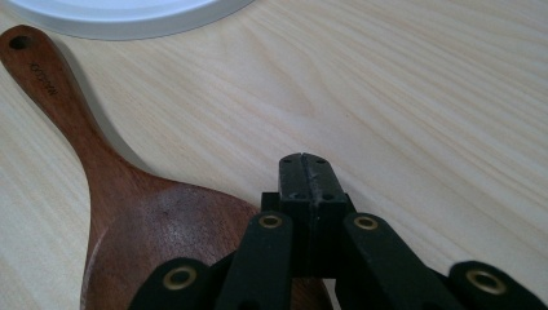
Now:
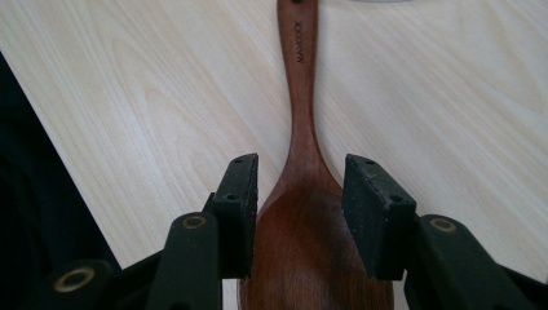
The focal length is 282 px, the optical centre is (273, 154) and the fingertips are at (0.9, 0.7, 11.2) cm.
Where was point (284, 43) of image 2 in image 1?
[26, 87]
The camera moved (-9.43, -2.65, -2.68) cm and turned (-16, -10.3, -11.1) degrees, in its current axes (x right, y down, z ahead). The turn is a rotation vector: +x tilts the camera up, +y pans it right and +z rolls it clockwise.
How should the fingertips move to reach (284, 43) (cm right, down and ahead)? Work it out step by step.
Same point in image 1: (26, 87)
Lens distortion: small
With the camera's turn undone = (26, 87) rotated by (16, 10.3, 11.1) degrees = (104, -33)
Parallax in x = 104 - 284 = -180 px
Pixels from centre = 104 - 273 = -169 px
Depth = (focal length × move right - pixels from centre × move ahead) / parallax = (282 × (-9.43) - (-169) × (-2.68)) / (-180) = (-2659.26 - 452.92) / (-180) = -3112.18 / (-180) = 17.3 cm
Right of the camera = (x - centre x) × depth / focal length = (284 - 273) × 17.3 / 282 = 0.7 cm
Down from the camera = (y - centre y) × depth / focal length = (43 - 154) × 17.3 / 282 = -6.8 cm
Offset = (right, down, depth) - fingertips = (0.7, -6.8, 17.3) - (0.9, 0.7, 11.2) = (-0.2, -7.5, 6.1) cm
Would closing now pinch that exact spot? no
